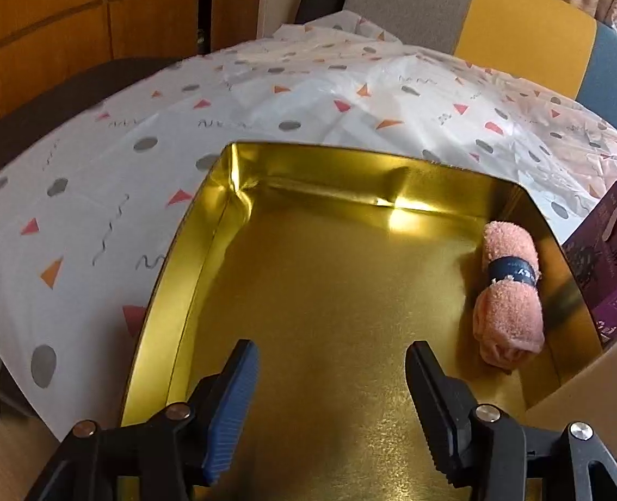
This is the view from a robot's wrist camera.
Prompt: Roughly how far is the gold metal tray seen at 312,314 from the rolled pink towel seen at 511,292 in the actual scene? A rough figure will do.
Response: 136 mm

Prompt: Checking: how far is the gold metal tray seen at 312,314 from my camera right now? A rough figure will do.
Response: 218 mm

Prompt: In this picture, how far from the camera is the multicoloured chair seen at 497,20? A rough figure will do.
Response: 657 mm

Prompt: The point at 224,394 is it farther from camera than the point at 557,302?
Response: no

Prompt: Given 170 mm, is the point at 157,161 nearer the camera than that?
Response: no

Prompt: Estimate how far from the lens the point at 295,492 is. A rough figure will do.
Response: 141 mm

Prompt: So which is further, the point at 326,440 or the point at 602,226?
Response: the point at 602,226

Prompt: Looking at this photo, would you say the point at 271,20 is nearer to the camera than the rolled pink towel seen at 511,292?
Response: no

